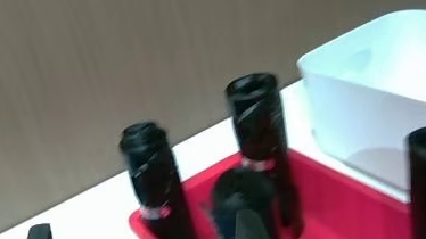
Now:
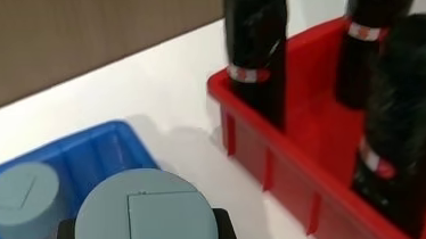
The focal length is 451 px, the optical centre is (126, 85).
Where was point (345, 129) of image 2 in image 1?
out of view
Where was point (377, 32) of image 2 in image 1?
[263, 164]
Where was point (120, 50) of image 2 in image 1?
[77, 186]
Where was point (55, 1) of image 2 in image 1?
[13, 151]
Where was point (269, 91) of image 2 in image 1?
[173, 225]
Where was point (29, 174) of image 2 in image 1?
out of view
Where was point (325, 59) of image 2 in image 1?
hidden
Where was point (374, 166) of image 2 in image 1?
out of view
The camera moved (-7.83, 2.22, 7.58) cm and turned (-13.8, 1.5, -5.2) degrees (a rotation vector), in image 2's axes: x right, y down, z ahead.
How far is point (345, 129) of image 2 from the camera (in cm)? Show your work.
Same point in image 1: out of view, so can't triangulate
Depth by eye ≈ 37.7 cm
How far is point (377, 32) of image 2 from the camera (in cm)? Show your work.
Same point in image 1: (263, 164)
Lens distortion: small
Without the rotation = (263, 164) rotated by (13.8, -1.5, 5.2) degrees = (245, 66)
Disparity in x = 245 − 377 = -132 px
Pixels from centre = 245 − 126 = 119 px
Depth = (focal length × move right − pixels from centre × move ahead) ÷ disparity = (451 × (-7.83) − 119 × 7.58) ÷ (-132) = (-3531.33 − 902.02) ÷ (-132) = -4433.35 ÷ (-132) = 33.6 cm
